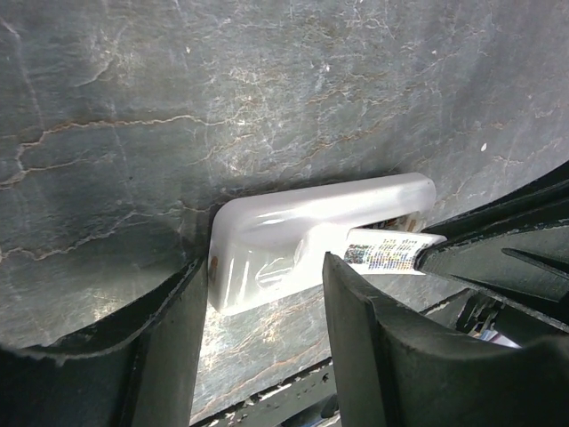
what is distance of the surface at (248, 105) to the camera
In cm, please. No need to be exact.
13 cm

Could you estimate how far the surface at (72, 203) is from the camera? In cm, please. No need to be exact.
11 cm

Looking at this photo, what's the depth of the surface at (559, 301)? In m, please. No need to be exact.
0.18 m

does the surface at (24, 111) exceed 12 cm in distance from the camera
no

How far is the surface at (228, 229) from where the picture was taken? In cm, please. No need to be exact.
13 cm

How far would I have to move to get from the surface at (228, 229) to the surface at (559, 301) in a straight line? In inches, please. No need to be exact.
6 in

